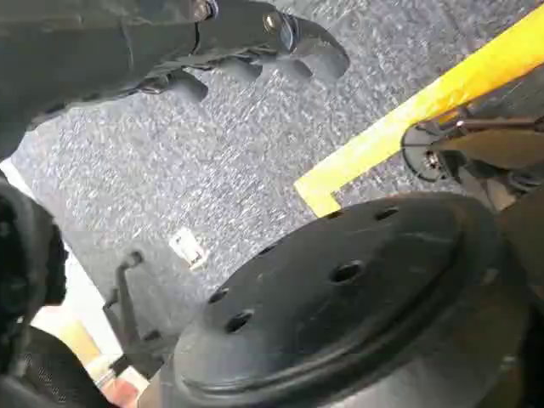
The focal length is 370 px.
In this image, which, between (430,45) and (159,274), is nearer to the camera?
(430,45)

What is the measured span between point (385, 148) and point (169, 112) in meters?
0.333

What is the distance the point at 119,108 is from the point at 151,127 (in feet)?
0.226

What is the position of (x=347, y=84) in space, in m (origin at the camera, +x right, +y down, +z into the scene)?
(0.095, -0.151, 0.462)

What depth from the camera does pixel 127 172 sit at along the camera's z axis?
634 millimetres

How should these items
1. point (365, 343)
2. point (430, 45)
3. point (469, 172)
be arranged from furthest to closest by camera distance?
point (430, 45), point (469, 172), point (365, 343)

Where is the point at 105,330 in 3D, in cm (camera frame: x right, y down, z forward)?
(-35.1, 26.6, 75.3)

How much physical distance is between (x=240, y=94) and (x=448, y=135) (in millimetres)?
281

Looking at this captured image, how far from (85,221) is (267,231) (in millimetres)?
387

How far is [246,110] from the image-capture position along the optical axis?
1.729 ft

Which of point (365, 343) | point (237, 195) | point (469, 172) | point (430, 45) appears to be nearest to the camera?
point (365, 343)

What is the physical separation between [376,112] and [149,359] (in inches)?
24.04

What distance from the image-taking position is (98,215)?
68.9 cm

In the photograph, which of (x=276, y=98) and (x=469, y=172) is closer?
(x=469, y=172)

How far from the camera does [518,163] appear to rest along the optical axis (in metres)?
0.209

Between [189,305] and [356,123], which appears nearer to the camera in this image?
[356,123]

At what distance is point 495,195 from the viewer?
0.747 ft

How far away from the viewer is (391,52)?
0.429 meters

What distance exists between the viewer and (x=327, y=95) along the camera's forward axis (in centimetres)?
47.7

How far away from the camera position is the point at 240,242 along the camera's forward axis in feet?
1.958

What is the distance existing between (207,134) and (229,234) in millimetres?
164

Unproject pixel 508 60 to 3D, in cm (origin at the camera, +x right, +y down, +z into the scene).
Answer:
(24.2, -14.7, 37.6)

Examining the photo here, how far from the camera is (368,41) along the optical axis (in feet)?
1.437
